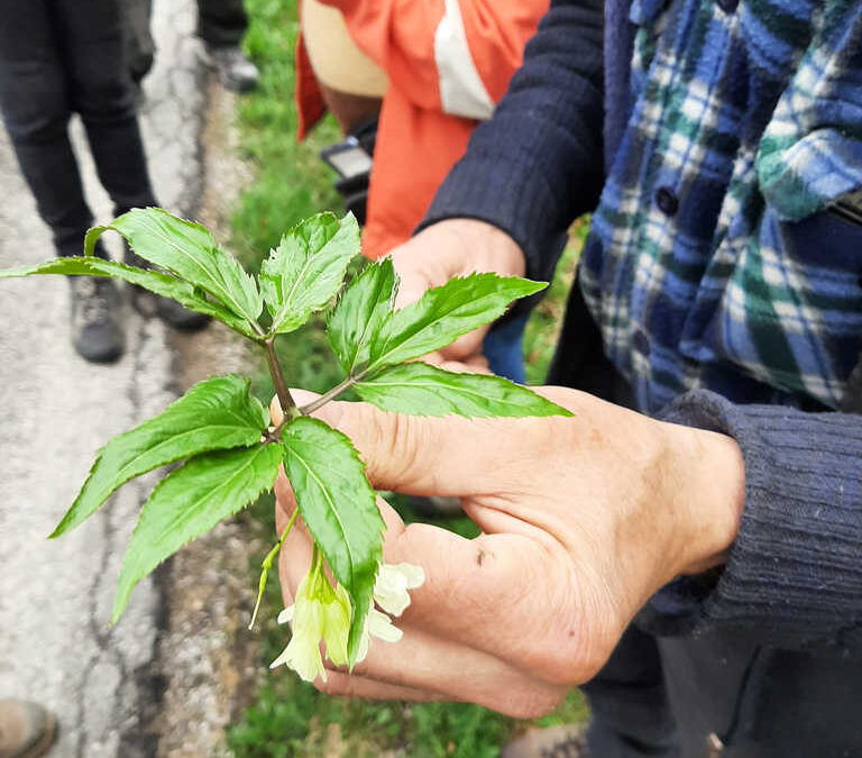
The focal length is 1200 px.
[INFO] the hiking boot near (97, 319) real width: 0.1 m
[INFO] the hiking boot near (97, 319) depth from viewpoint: 2.4 m
